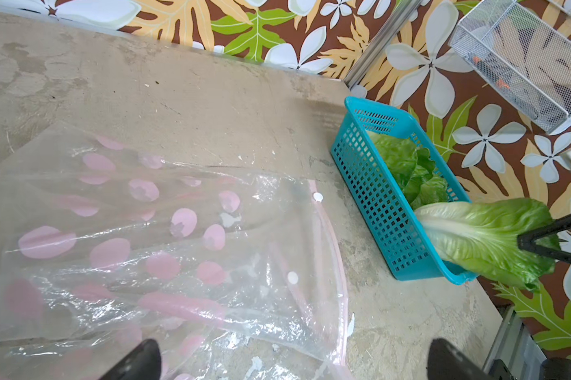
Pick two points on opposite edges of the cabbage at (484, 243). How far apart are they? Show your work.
Real size ≈ 9.9 cm
Endpoints: (483, 203), (485, 277)
Size in pixels = √((485 − 483)² + (277 − 203)²) = 74 px
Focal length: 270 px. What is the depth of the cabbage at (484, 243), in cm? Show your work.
Depth = focal length × real size ÷ size in pixels = 270 × 9.9 ÷ 74 = 36.1 cm
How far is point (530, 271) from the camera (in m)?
0.350
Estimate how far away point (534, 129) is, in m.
0.590
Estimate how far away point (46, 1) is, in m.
0.385
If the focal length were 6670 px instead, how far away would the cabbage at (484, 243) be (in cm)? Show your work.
Depth = focal length × real size ÷ size in pixels = 6670 × 9.9 ÷ 74 = 892.3 cm
